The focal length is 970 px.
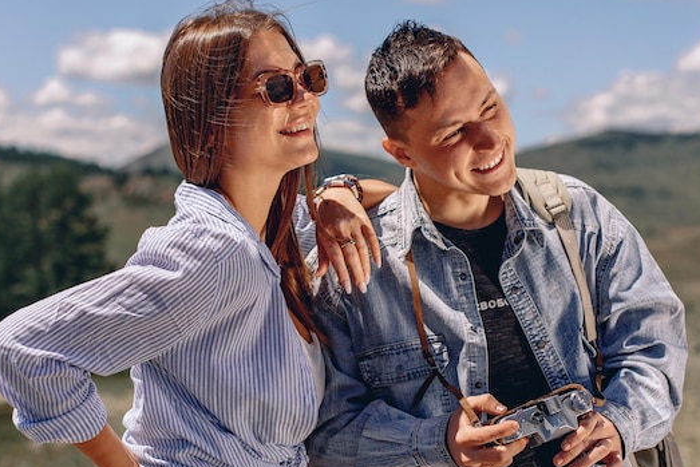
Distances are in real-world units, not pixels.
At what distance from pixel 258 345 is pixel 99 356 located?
0.42 m

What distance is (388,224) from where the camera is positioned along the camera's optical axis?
3078 mm

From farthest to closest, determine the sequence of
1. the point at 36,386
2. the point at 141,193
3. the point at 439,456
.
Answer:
1. the point at 141,193
2. the point at 439,456
3. the point at 36,386

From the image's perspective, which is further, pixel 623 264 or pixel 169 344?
pixel 623 264

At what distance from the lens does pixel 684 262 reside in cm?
4246

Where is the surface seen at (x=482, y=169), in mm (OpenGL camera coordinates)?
(385, 187, -2820)

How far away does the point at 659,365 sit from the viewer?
2898 mm

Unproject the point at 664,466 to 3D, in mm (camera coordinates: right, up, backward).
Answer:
(1015, -752, -3134)

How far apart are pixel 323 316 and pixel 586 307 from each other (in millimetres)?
796

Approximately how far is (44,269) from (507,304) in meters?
35.4

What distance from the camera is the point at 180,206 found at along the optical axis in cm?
255

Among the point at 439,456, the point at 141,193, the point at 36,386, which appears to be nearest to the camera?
the point at 36,386

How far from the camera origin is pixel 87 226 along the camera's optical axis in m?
37.4

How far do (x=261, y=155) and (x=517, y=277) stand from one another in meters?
0.87

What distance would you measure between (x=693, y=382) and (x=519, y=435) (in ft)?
48.5

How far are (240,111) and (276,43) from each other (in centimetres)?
23

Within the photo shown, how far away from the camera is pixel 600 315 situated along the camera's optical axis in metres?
2.98

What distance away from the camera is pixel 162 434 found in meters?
2.52

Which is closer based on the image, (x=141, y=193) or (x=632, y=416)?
(x=632, y=416)

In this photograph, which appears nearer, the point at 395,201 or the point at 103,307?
the point at 103,307

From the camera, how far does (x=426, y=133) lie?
9.39ft

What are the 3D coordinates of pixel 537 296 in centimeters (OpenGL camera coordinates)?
(56, -19, -293)

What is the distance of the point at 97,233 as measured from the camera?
3684 cm
